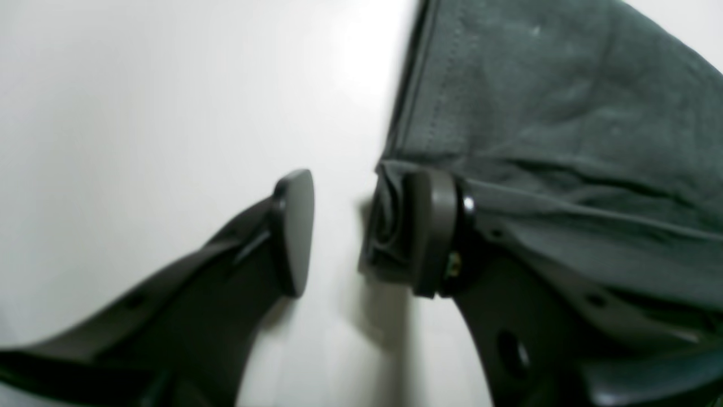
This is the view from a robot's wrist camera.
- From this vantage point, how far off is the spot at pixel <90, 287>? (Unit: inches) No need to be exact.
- The depth is 5 in.
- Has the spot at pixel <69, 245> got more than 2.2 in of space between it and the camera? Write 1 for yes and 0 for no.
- 1
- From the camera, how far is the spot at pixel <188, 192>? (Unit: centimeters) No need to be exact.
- Its depth is about 12 cm.
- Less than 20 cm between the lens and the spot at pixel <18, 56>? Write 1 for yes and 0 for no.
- 1
